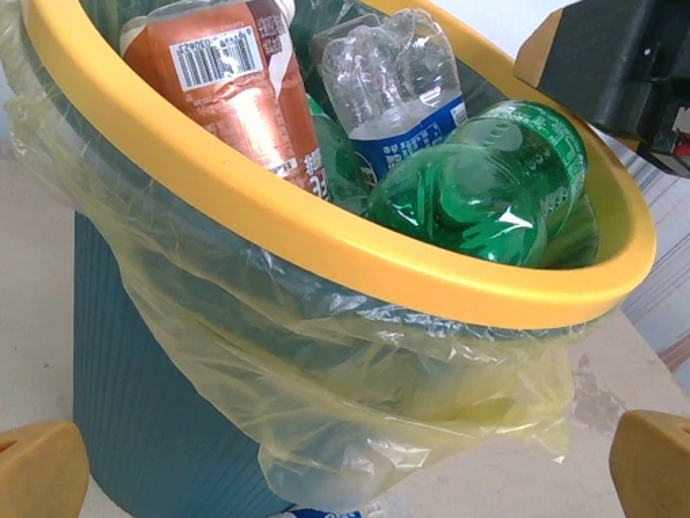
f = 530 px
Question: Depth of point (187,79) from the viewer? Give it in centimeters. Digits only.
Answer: 16.3

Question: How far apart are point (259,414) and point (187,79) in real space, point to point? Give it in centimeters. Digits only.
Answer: 11.6

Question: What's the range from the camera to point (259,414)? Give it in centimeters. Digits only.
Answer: 19.0

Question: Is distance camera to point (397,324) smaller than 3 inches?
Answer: nope

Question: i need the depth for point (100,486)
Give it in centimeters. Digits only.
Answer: 34.4

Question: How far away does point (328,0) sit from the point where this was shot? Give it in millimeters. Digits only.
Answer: 330

